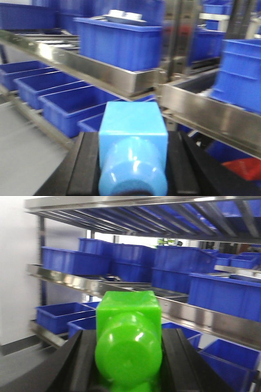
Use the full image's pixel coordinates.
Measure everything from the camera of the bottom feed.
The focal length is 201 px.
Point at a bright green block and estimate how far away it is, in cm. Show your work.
Position in the image: (127, 339)
Endpoints: (96, 341), (161, 341)
Apparent size = 161 − 96 = 65 px
True size ≈ 3.0 cm
Depth = focal length × true size / apparent size = 201 × 3.0 / 65 = 9.3 cm
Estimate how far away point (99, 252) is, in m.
1.793
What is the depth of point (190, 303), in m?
0.997
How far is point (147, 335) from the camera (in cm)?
9.0
